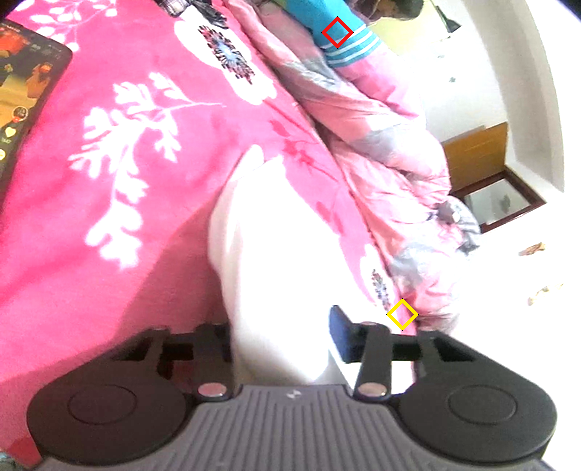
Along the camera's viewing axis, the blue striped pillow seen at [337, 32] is 46.1 centimeters out.
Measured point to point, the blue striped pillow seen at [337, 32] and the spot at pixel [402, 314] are 78.5 centimeters apart.
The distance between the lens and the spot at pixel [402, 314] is 75.5 centimeters.
